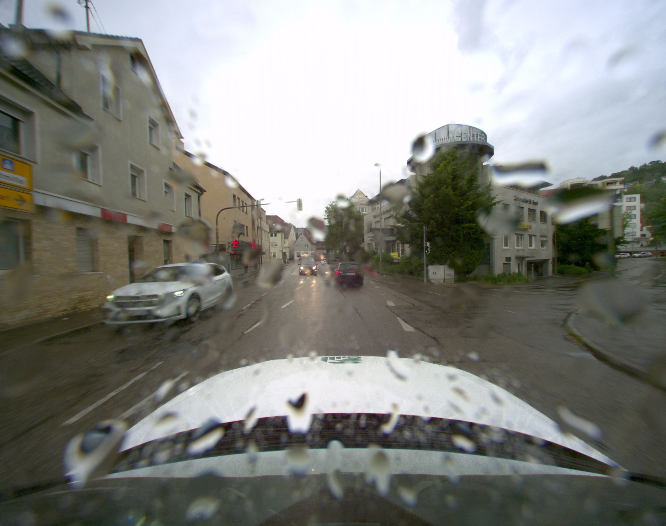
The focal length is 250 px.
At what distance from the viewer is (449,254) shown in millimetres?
20170

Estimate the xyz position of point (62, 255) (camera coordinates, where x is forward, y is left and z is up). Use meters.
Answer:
(7.55, 8.36, 0.19)

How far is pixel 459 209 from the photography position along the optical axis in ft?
60.2

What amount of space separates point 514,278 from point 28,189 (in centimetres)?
3110

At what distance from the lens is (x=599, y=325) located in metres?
6.47

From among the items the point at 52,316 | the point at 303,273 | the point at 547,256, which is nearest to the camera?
the point at 52,316

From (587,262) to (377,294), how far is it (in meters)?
44.8

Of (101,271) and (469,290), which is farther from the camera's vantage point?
(469,290)

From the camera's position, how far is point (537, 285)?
22.3 m

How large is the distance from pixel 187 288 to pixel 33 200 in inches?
165

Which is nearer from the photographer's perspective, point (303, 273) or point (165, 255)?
point (165, 255)

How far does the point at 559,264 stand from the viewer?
120 feet

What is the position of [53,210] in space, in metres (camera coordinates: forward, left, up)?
(7.35, 8.37, 1.49)

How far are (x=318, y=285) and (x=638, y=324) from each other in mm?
12257

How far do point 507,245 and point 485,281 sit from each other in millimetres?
9410

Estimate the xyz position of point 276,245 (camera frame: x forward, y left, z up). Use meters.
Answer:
(77.06, 18.78, 4.94)

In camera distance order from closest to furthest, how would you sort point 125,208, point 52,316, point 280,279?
point 52,316, point 125,208, point 280,279

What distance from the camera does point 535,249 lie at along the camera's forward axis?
100 feet

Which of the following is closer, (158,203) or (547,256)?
(158,203)

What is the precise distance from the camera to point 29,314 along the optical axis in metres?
6.61

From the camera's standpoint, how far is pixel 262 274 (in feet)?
89.4

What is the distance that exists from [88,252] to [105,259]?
1.80ft

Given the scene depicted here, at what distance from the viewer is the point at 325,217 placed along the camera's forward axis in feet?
172
